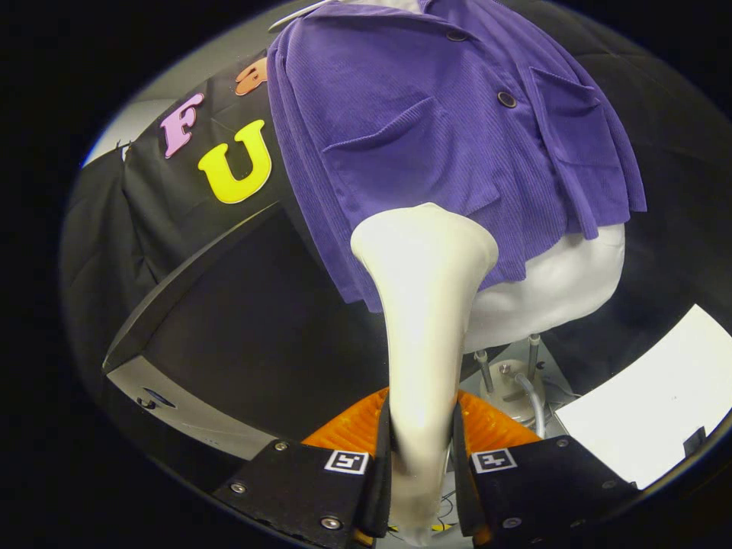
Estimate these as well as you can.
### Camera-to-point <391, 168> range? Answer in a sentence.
Point <391, 168> appears at a camera distance of 19.5 centimetres.

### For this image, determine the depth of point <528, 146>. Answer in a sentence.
The estimated depth of point <528, 146> from the camera is 14.8 centimetres.

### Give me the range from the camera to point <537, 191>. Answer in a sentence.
In camera coordinates, point <537, 191> has a depth of 16.2 centimetres.

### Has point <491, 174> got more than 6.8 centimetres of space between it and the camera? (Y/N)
Y

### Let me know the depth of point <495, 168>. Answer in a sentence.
The distance from the camera to point <495, 168> is 16.5 centimetres.

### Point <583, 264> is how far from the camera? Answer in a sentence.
The range from the camera to point <583, 264> is 18.2 centimetres.

